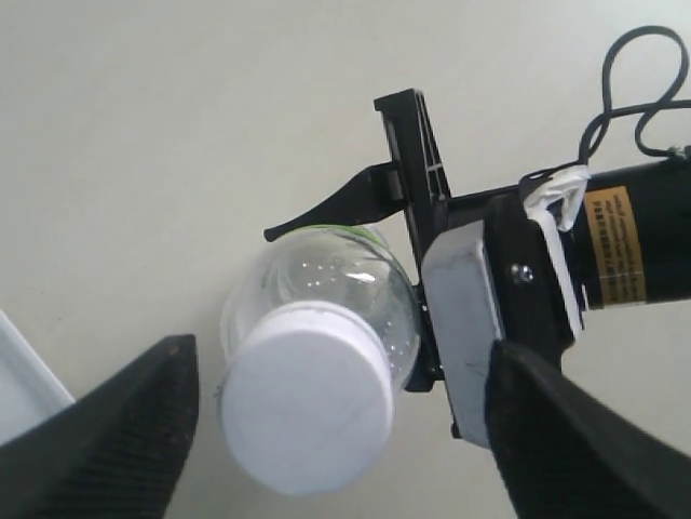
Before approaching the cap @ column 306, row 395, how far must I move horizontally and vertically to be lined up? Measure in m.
0.010 metres left and 0.006 metres down
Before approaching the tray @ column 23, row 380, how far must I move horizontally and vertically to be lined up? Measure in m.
0.195 metres left and 0.123 metres down
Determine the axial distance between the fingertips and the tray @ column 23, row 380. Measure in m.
0.172 metres
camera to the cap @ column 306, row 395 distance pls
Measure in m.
0.124 metres
